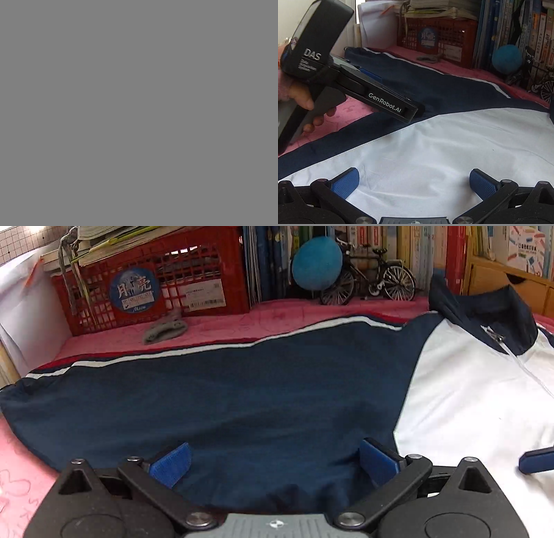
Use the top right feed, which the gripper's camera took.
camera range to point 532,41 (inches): 12.5
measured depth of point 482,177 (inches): 4.1
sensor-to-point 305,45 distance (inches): 4.0
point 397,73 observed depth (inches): 14.1
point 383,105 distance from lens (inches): 6.2
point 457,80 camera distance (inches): 12.5
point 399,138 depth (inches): 7.1
